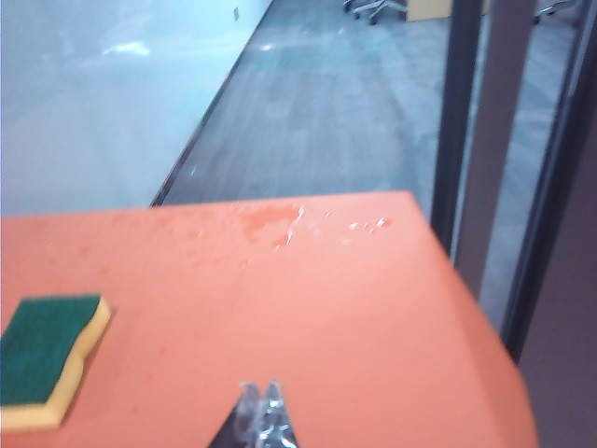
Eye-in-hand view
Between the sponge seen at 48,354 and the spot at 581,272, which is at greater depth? The spot at 581,272.
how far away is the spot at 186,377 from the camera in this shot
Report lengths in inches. 12.7 in.
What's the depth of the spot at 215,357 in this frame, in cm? 33.5 cm.
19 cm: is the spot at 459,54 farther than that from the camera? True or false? True.
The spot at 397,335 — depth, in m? 0.334 m.
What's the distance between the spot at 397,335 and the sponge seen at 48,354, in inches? 10.4 in.
